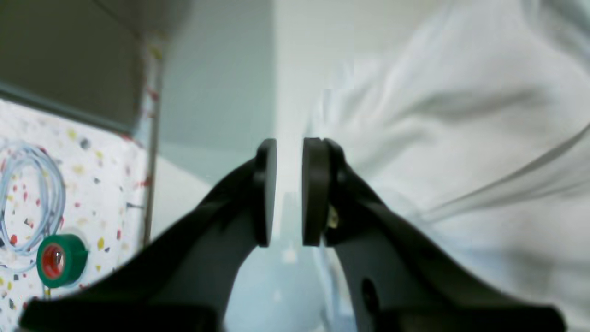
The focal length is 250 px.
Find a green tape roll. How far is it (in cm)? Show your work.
Location: (62, 254)
Edge pixels: (60, 235), (63, 285)
Size in the image = √((63 − 60)² + (285 − 235)²) = 50 px
Actual size ≈ 5.0 cm
Depth = focal length × actual size / size in the image = 250 × 5.0 / 50 = 25.0 cm
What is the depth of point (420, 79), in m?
0.206
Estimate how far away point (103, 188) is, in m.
0.266
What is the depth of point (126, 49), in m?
0.267
